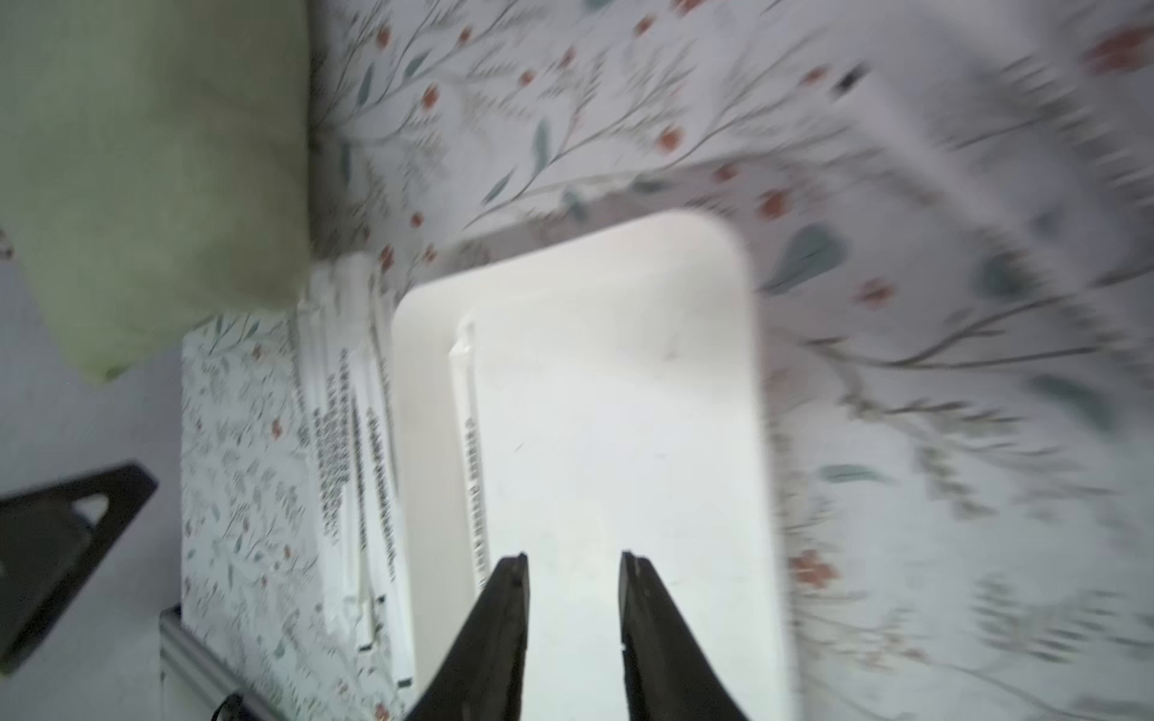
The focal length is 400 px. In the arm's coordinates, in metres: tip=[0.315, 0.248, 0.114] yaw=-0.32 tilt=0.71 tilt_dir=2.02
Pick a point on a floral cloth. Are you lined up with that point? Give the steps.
Floral cloth: at (514, 124)
Where the gripper would land if it went straight down: (690, 479)
Gap right in the picture ~ -0.100 m
Gap up in the picture ~ 0.179 m
Picture right, in the arm's axes = (cos(yaw), sin(yaw)) = (cos(-0.32), sin(-0.32)) = (0.949, -0.315)
Picture up, in the arm's axes = (-sin(yaw), cos(yaw)) = (0.315, 0.949)
Move = gap right * picture right + gap up * picture up = -0.100 * (0.949, -0.315) + 0.179 * (0.315, 0.949) = (-0.039, 0.201) m
Target = tip + move = (0.315, 0.248) + (-0.039, 0.201) = (0.276, 0.449) m
Distance to move = sqrt((-0.039)**2 + 0.201**2) = 0.205 m
Lined up (within 0.02 m)? 0.205 >= 0.02, so no
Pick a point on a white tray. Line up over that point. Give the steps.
White tray: at (615, 339)
Where the gripper would land if it went straight down: (690, 479)
Gap right in the picture ~ -0.036 m
Gap up in the picture ~ 0.060 m
Picture right, in the arm's axes = (cos(yaw), sin(yaw)) = (cos(-0.32), sin(-0.32)) = (0.949, -0.315)
Picture up, in the arm's axes = (-sin(yaw), cos(yaw)) = (0.315, 0.949)
Move = gap right * picture right + gap up * picture up = -0.036 * (0.949, -0.315) + 0.060 * (0.315, 0.949) = (-0.015, 0.068) m
Target = tip + move = (0.315, 0.248) + (-0.015, 0.068) = (0.300, 0.316) m
Distance to move = sqrt((-0.015)**2 + 0.068**2) = 0.070 m
Lined up before the move (within 0.02 m)? 0.070 >= 0.02, so no
